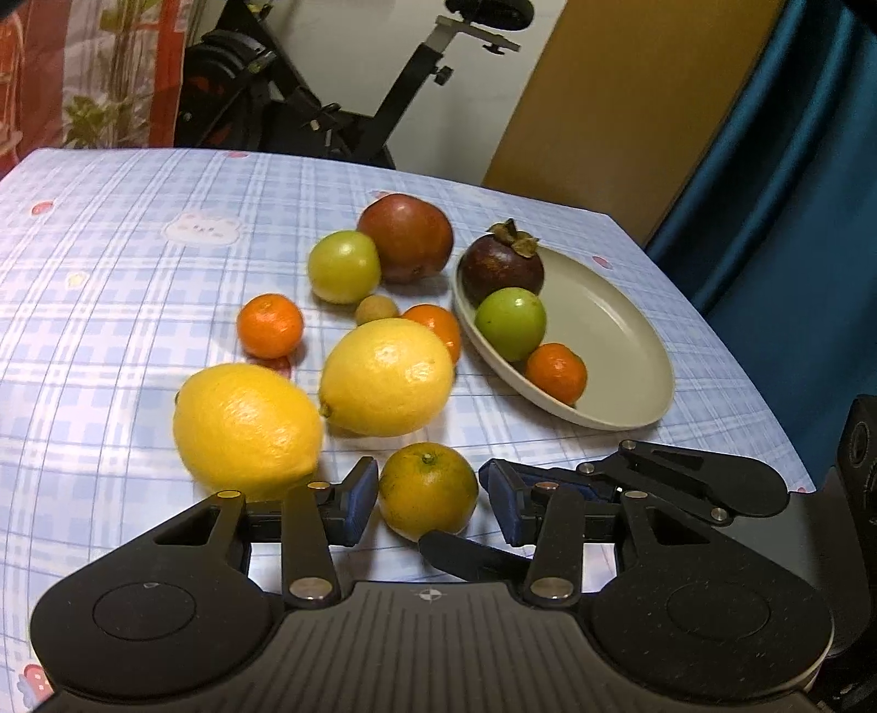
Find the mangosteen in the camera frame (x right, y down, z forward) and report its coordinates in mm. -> (46, -72, 273)
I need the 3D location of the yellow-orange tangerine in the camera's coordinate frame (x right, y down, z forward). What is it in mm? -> (-2, 44, 148)
